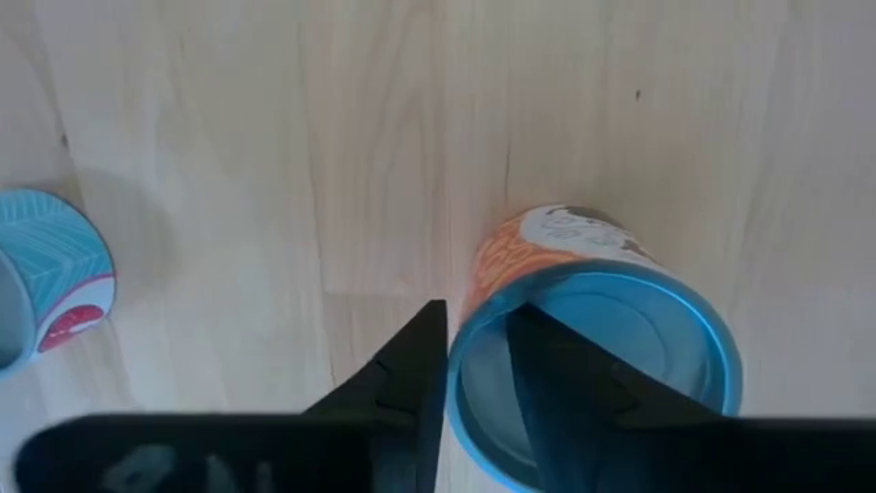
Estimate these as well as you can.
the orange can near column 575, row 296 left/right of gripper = right
